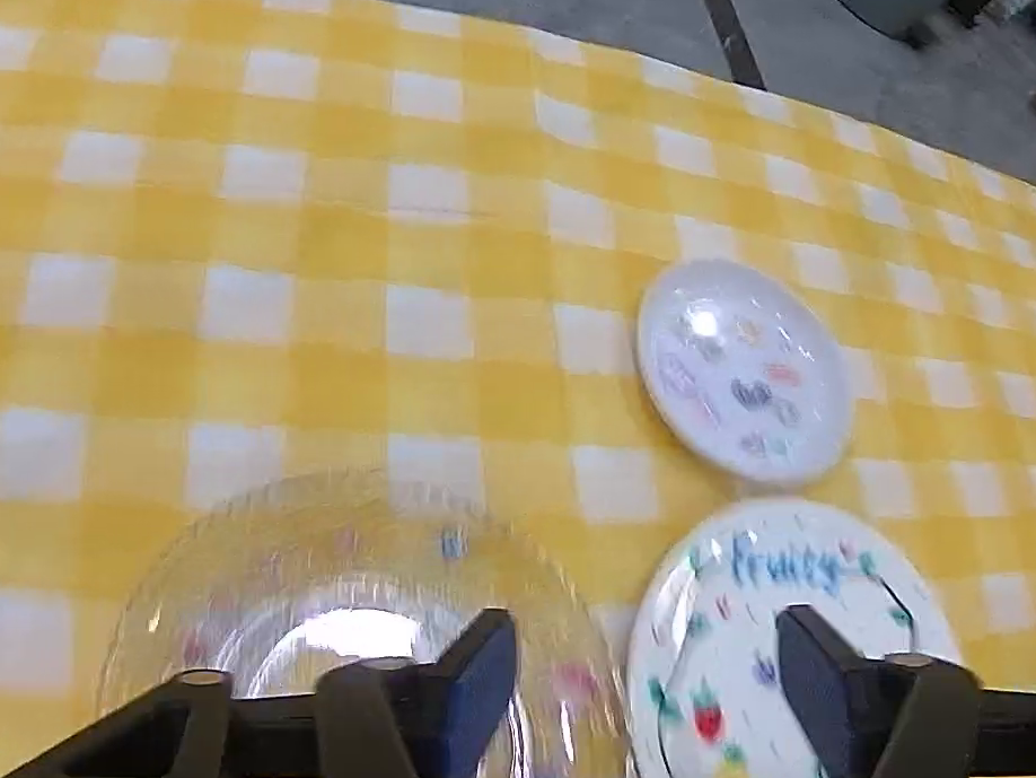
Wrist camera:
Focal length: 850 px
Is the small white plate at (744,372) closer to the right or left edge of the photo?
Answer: right
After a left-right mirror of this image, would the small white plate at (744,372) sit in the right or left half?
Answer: left
